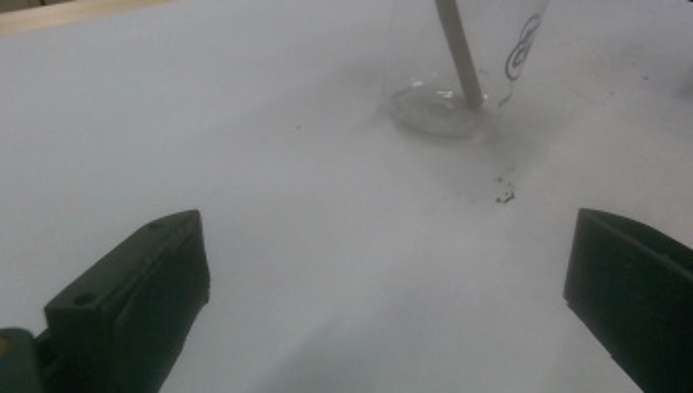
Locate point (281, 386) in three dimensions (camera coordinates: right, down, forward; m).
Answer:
(-0.021, 0.061, 0.134)

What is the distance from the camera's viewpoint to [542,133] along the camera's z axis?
9.80 inches

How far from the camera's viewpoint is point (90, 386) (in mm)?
60

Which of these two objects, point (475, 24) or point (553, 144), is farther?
point (553, 144)

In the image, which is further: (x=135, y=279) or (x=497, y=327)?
(x=497, y=327)

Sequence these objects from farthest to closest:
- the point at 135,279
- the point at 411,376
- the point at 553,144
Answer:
1. the point at 553,144
2. the point at 411,376
3. the point at 135,279

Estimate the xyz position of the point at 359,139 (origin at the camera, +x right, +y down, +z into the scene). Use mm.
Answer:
(7, -31, 230)

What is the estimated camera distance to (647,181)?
224mm

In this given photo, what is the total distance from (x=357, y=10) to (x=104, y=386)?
1.166 feet

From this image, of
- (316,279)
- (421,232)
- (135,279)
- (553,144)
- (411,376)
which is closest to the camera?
(135,279)

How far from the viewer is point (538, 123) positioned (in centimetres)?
25.5

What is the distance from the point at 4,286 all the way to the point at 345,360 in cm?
12.6

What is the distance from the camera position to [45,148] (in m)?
0.205

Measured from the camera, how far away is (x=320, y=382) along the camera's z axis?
136mm

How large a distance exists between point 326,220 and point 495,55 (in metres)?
0.114

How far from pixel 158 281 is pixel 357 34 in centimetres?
29.4

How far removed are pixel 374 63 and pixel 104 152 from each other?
0.588 ft

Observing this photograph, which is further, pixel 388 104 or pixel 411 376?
pixel 388 104

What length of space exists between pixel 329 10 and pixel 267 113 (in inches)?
6.35

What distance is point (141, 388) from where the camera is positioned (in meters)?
0.066

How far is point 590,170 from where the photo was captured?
0.745 ft

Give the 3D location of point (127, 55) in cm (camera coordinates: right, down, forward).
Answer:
(-14.3, -9.3, 27.6)

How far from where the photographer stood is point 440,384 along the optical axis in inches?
5.43
